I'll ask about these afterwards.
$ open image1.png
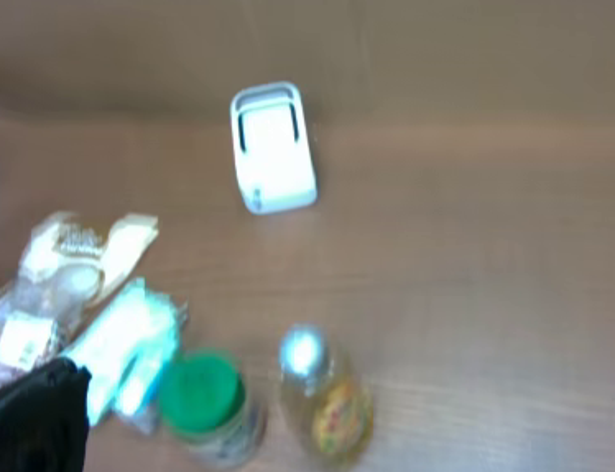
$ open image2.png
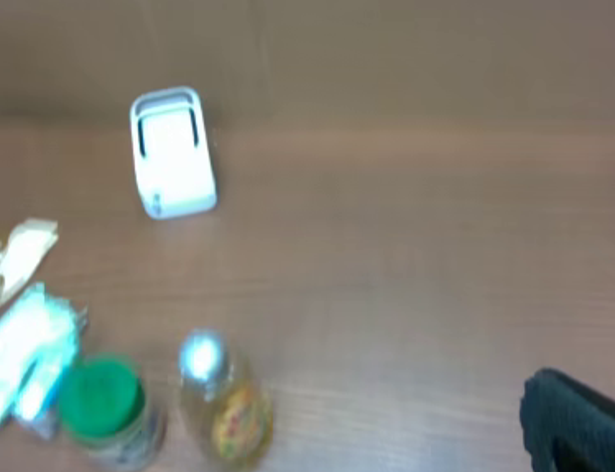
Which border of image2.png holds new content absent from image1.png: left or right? right
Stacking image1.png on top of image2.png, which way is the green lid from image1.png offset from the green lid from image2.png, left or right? right
